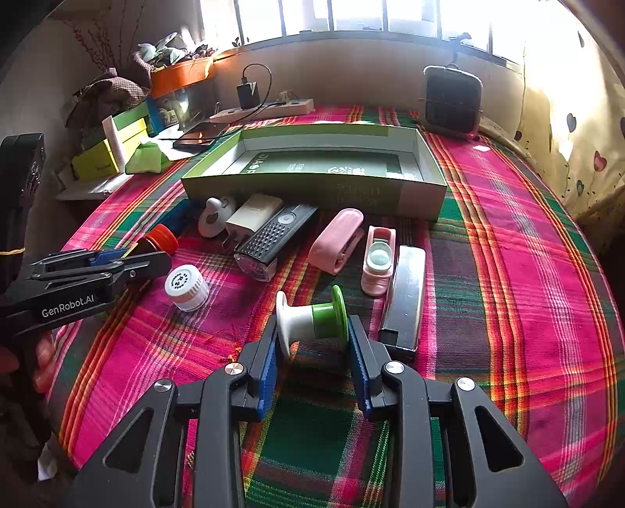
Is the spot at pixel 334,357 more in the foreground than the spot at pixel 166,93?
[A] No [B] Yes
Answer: [B] Yes
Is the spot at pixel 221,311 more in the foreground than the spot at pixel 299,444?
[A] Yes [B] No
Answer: [B] No
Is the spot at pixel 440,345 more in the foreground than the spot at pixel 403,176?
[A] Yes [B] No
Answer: [A] Yes
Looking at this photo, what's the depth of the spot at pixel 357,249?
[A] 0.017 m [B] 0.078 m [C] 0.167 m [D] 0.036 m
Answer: [C] 0.167 m
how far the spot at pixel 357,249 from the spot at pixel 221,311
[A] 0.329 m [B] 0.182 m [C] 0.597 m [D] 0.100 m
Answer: [D] 0.100 m
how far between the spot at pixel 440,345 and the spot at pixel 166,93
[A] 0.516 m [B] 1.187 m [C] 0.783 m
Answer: [C] 0.783 m
